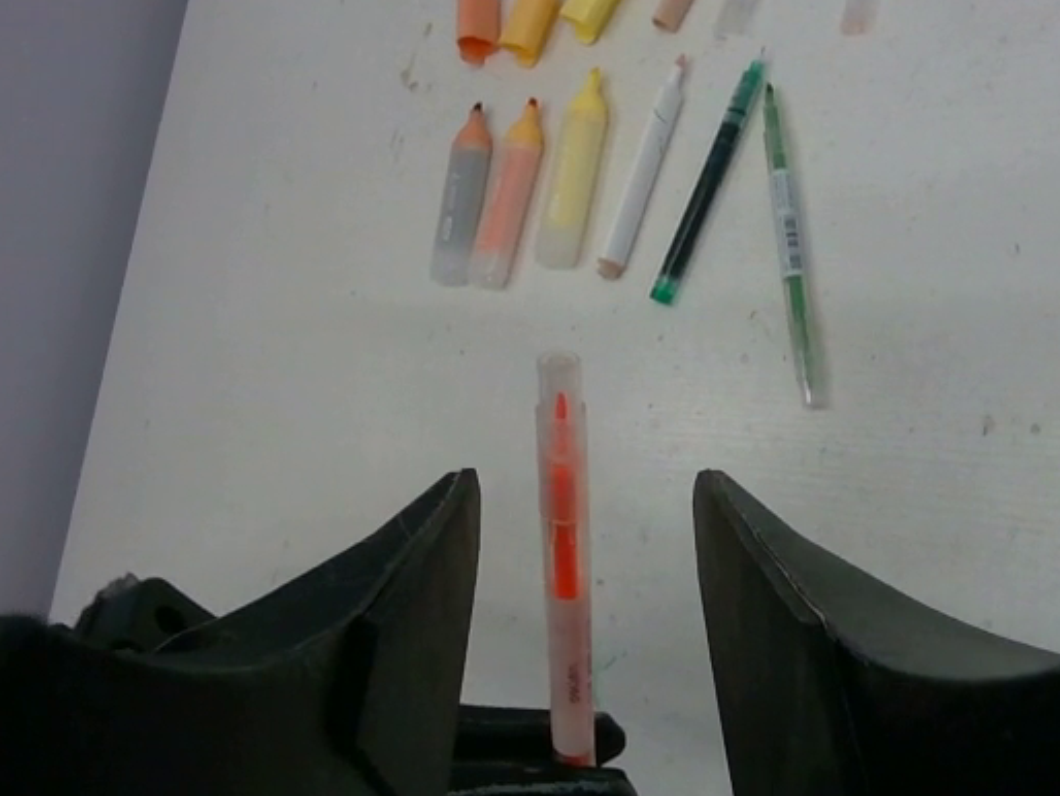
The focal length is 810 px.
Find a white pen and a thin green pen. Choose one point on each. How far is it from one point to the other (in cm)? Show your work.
White pen: at (660, 126), depth ≈ 37.9 cm
Thin green pen: at (774, 145), depth ≈ 34.6 cm
Difference in the image plane ≈ 4.9 cm
Depth difference = 37.9 − 34.6 = 3.3 cm
Total distance = √(difference in the image plane² + depth difference²) = √(4.9² + 3.3²) = 5.9 cm
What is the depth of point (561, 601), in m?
0.169
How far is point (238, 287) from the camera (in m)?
0.557
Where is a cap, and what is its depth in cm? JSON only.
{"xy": [526, 27], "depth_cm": 43.0}
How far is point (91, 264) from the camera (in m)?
0.669
